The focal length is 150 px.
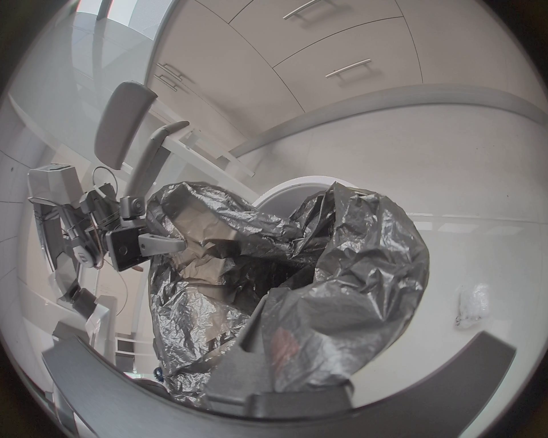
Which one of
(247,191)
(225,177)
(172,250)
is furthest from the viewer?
(247,191)

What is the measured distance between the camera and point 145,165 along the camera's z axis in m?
0.249

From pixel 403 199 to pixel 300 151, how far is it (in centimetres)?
46.0

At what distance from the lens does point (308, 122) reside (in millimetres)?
626

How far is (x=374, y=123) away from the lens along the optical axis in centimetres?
42.8

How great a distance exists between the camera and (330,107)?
0.495m

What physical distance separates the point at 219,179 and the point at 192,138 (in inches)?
14.00

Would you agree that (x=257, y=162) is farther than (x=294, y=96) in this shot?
Yes

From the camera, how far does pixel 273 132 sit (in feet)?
2.389

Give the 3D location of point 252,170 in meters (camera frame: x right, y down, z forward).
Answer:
(-0.126, -0.280, 0.823)

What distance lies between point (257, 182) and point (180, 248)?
63.3 cm

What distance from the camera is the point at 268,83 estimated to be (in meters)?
0.439

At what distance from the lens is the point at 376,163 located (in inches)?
14.81

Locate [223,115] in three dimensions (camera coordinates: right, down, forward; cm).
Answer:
(-26.2, -53.3, 64.1)

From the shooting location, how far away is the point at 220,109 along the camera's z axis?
60.4cm

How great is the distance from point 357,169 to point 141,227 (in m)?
0.535

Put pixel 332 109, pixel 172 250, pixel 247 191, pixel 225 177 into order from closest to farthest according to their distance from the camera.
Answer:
pixel 172 250, pixel 225 177, pixel 247 191, pixel 332 109

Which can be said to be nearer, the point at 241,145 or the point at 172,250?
the point at 172,250

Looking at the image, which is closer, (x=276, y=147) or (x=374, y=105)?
(x=374, y=105)

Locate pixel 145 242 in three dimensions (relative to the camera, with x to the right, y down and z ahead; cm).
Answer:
(-16.3, 2.9, 14.8)

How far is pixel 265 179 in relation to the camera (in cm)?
70.4

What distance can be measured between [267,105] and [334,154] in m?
0.358

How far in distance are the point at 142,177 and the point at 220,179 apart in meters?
0.196
